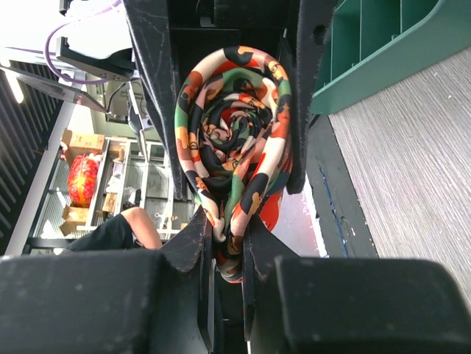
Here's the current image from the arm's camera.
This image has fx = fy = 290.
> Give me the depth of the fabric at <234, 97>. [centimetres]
13.7 cm
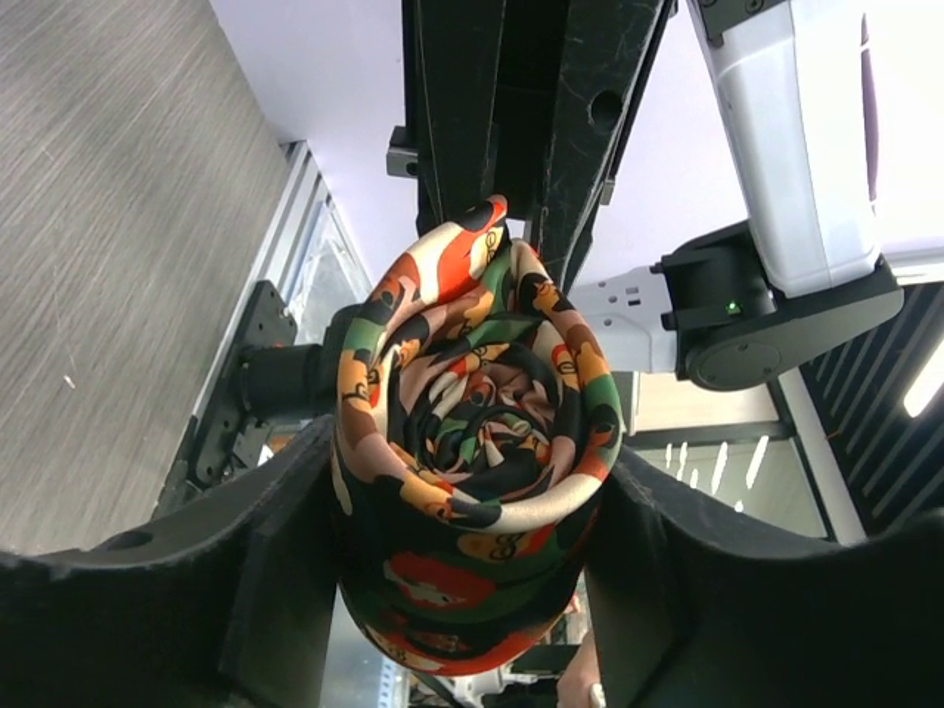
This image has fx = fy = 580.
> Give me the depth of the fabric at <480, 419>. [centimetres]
11.8 cm
